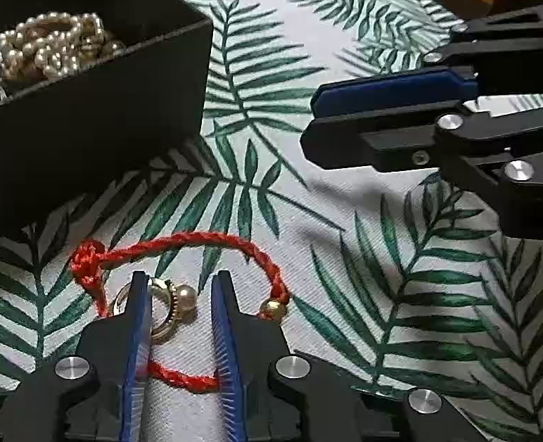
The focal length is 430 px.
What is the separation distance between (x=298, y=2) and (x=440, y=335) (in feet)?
0.737

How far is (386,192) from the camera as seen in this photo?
18.5cm

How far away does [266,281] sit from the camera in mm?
149

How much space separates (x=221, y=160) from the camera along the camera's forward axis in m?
0.175

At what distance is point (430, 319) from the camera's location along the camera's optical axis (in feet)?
0.508

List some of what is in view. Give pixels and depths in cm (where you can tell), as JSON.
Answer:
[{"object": "red braided bracelet", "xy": [183, 239]}, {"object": "pearl strand", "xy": [56, 42]}, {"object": "black box", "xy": [41, 149], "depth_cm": 11.8}]

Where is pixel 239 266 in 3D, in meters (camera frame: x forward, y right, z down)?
(0.150, -0.011, 0.016)

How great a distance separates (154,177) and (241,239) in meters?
0.042

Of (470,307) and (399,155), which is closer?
(399,155)

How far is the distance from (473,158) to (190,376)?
101 mm

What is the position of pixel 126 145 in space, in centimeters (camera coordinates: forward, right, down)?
(14.7, -5.2, -2.7)

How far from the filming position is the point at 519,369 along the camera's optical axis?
0.495ft

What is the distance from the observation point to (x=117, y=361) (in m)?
0.083

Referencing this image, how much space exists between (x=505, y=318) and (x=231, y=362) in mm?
133

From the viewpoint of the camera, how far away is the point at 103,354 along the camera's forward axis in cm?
8.4

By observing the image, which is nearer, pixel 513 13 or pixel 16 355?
pixel 16 355

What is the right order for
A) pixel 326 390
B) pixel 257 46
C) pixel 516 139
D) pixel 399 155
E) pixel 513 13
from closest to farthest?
pixel 326 390 → pixel 516 139 → pixel 399 155 → pixel 513 13 → pixel 257 46

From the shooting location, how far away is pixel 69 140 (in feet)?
0.406
